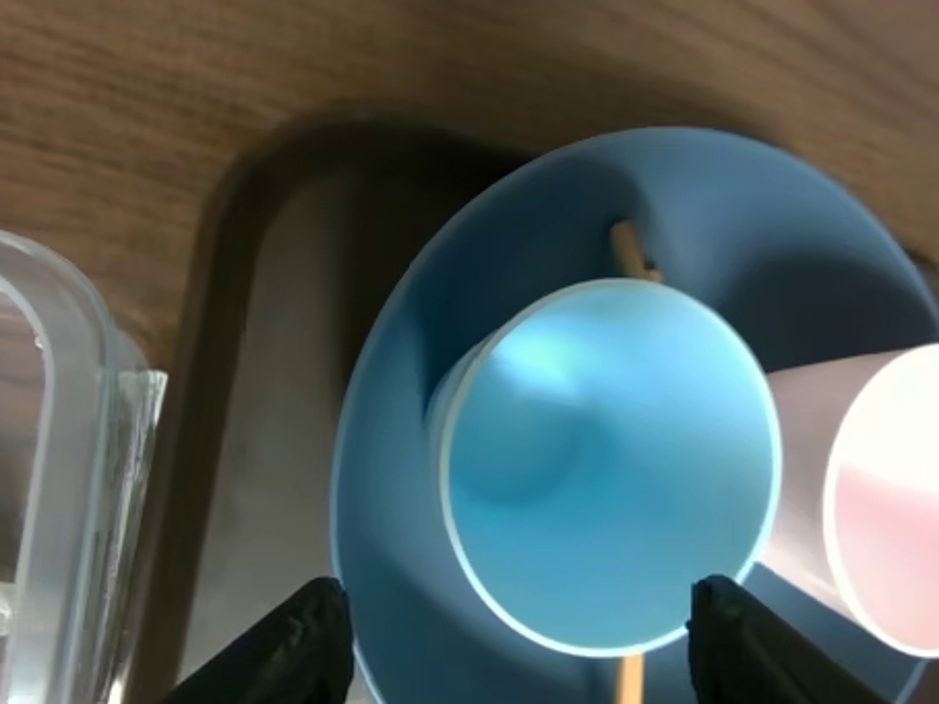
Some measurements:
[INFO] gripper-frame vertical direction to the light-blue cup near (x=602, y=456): down
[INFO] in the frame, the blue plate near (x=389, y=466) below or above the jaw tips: above
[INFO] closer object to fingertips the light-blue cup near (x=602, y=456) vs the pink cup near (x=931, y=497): the light-blue cup
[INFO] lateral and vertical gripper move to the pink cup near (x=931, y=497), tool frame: right: 11.4 cm and down: 3.8 cm
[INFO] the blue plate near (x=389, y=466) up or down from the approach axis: down
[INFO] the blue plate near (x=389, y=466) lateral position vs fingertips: left: 3.5 cm
